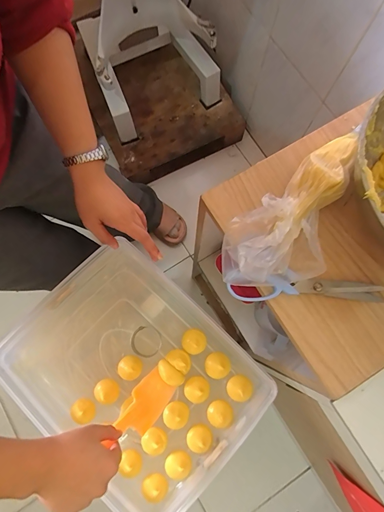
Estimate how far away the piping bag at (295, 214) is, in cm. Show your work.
Edge pixels: (358, 128), (225, 282)
Real size ≈ 24.7 cm
Size in the image = √((358 − 225)² + (282 − 128)²) = 203 px
Focal length ≈ 300 px
Distance = focal length × real size ÷ size in the image = 300 × 24.7 ÷ 203 = 36.5 cm
